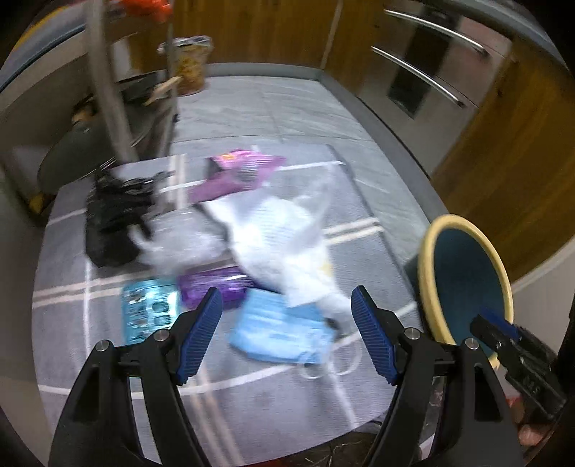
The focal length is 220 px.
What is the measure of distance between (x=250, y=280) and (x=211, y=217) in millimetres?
70

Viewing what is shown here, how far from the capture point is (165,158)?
29.4 centimetres

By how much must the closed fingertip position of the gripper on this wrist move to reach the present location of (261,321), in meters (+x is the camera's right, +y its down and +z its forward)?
(-0.019, 0.035, 0.040)

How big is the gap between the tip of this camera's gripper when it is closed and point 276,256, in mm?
60

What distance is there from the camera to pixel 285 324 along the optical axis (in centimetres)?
17.4

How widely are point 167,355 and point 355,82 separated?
122.3 cm

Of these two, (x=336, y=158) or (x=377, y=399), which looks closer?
(x=377, y=399)

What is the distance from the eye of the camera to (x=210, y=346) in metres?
0.179

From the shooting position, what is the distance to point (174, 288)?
0.641ft

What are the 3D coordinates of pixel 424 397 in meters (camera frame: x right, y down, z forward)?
(0.039, 0.045, 0.040)

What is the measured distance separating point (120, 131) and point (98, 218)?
0.584ft

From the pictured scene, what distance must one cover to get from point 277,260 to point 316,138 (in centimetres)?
74.4

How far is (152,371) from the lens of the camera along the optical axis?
0.054 metres

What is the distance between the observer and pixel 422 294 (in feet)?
0.714

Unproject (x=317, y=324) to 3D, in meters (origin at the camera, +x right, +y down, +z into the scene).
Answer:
(0.027, 0.076, 0.177)

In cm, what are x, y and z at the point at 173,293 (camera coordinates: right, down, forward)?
(-11.0, 5.6, 19.3)

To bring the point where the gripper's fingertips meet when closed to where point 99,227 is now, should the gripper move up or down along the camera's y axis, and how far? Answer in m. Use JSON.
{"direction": "up", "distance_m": 0.043}

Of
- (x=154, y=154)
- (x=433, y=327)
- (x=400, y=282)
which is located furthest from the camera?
(x=154, y=154)

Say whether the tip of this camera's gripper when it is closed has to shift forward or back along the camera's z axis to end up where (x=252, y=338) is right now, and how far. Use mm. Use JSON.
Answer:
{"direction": "forward", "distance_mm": 35}

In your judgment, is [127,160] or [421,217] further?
[421,217]

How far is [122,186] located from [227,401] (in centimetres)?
21.9

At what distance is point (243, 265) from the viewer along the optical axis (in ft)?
0.617

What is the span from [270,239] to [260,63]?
1351 millimetres

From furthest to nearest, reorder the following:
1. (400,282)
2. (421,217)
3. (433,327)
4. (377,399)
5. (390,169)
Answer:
(390,169)
(421,217)
(400,282)
(433,327)
(377,399)

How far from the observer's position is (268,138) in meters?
0.742

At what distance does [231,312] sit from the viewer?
0.659 feet
